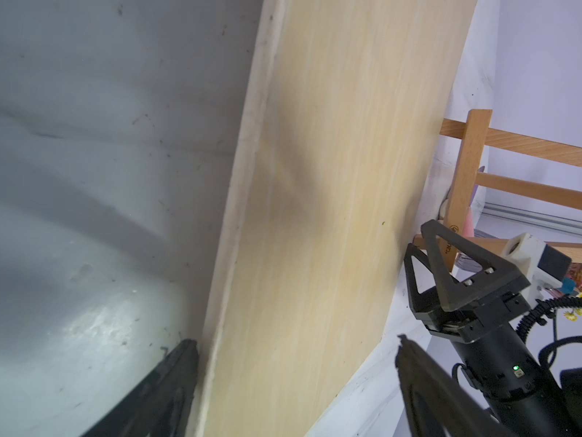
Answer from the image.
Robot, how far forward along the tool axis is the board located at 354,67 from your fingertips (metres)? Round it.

0.07 metres

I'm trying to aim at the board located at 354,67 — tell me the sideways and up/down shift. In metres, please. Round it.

Right: 0.02 metres, then up: 0.09 metres

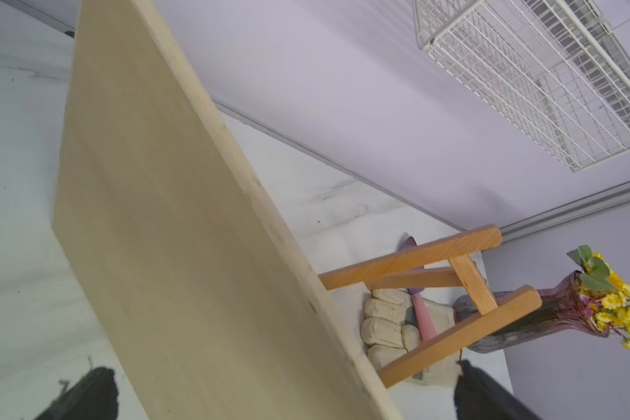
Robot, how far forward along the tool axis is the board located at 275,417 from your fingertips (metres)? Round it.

0.04 metres

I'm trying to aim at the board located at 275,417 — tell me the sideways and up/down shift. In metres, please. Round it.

Left: 0.01 metres, then down: 0.07 metres

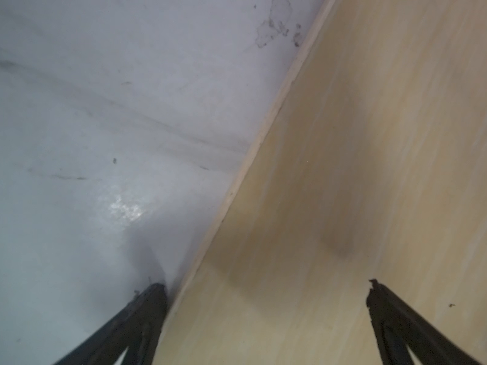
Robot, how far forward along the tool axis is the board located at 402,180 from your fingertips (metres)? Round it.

0.04 metres

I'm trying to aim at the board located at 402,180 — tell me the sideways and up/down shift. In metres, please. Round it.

Right: 0.07 metres, then up: 0.04 metres

